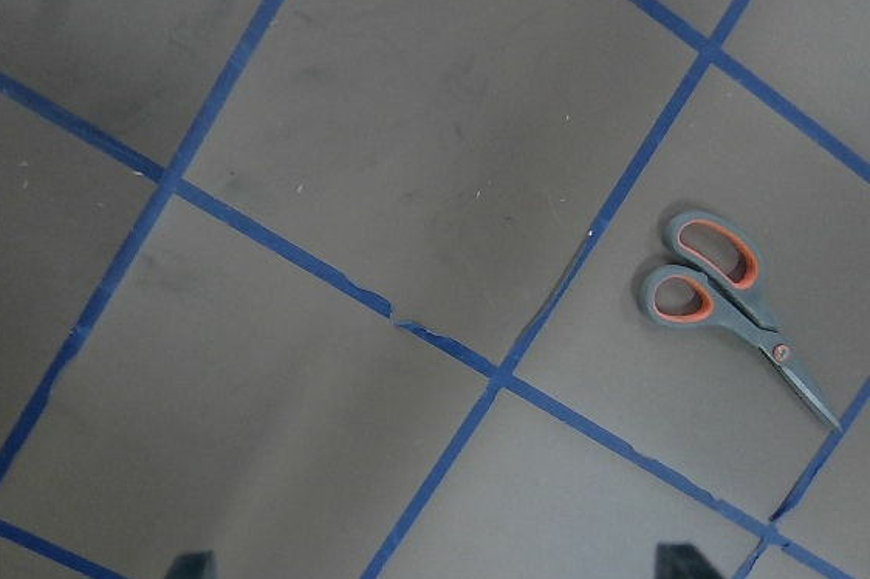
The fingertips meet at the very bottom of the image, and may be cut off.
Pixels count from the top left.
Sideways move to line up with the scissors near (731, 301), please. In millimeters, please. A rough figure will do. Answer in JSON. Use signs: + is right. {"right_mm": 217}
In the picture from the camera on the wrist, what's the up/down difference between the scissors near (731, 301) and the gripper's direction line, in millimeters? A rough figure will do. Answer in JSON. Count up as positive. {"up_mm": 26}
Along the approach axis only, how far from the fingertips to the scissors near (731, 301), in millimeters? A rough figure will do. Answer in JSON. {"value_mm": 317}
